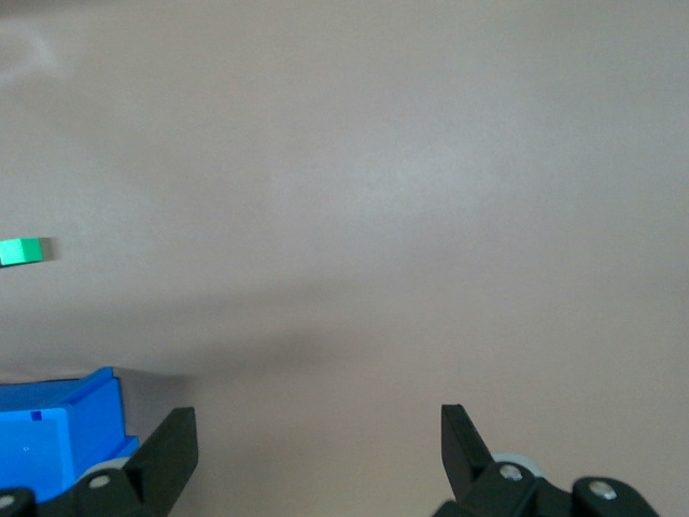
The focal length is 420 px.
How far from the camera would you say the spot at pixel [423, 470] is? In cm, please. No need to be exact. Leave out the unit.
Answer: 66
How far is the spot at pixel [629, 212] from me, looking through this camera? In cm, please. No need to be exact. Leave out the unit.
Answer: 62
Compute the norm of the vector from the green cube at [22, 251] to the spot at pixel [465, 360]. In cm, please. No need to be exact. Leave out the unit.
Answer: 68
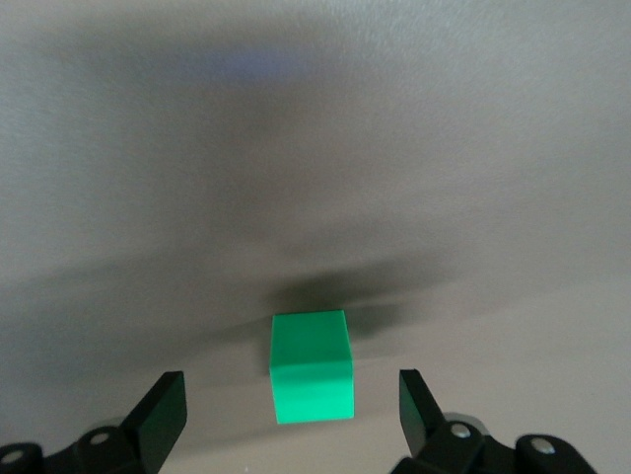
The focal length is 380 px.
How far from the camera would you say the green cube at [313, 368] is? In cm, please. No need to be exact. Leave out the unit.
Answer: 16
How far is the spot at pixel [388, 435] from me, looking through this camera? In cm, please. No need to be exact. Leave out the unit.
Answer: 23
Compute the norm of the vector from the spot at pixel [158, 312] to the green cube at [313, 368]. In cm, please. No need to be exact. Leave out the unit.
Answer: 8
